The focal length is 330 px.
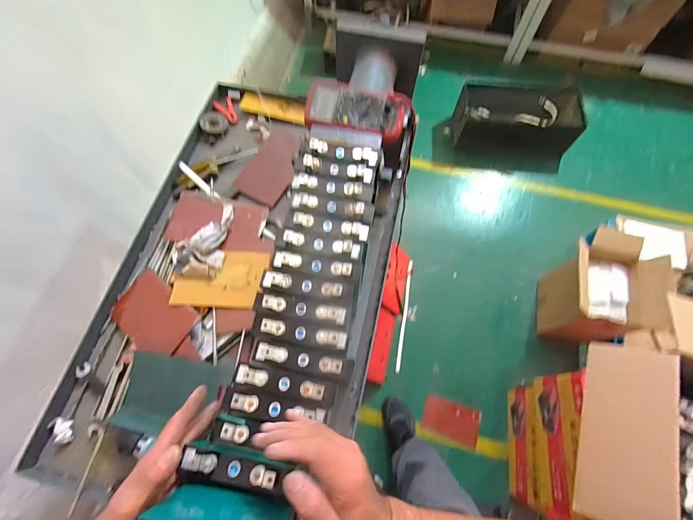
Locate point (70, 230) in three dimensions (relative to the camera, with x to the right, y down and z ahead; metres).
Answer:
(-0.959, -0.104, 1.148)

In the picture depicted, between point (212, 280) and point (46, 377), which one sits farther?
point (46, 377)

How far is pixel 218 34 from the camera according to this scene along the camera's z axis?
1644mm

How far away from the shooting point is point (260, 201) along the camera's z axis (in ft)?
2.833

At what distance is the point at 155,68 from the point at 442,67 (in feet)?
5.740

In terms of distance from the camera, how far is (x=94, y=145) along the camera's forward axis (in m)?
1.129

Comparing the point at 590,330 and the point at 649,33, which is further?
the point at 649,33

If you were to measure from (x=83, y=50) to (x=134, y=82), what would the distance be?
0.229m

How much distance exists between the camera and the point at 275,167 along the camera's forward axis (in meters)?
0.908

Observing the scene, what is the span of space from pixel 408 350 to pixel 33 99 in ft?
4.988

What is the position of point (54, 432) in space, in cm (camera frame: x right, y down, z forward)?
(-58.2, 34.4, 65.9)

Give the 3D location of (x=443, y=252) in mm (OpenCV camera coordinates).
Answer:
(460, -37, 1573)

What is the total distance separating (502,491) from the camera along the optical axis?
1221 mm

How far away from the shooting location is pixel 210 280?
73.9cm

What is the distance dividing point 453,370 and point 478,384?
0.370ft

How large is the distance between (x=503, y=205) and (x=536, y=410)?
0.965 meters

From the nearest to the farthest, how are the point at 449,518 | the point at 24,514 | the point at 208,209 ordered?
the point at 449,518, the point at 208,209, the point at 24,514

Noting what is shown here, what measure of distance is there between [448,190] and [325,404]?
4.854ft

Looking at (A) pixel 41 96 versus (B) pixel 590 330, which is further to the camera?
(B) pixel 590 330

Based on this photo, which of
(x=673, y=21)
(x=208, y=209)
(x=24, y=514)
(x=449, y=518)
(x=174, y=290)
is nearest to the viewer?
(x=449, y=518)

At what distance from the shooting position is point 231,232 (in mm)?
800

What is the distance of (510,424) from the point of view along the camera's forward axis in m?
1.293

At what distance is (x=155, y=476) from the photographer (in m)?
0.313
